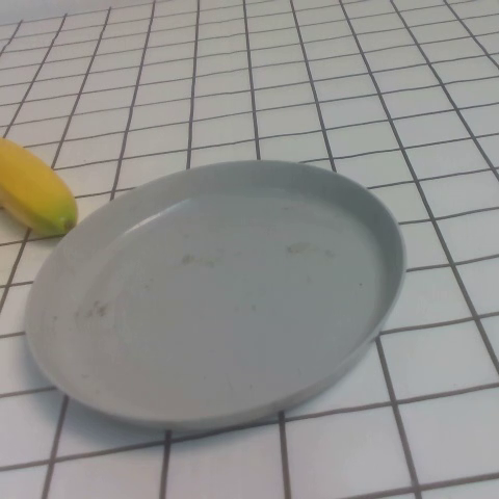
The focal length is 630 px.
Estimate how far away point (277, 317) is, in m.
0.319
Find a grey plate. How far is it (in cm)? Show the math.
Pixel: (208, 291)
Endpoints: (28, 343), (404, 249)
Size in the image = sqrt((404 - 28)**2 + (343 - 249)**2) = 388 px
Actual size ~ 19.0 cm
Depth = focal length * actual size / size in the image = 630 * 19.0 / 388 = 30.9 cm
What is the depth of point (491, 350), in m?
0.295
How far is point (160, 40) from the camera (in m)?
0.625
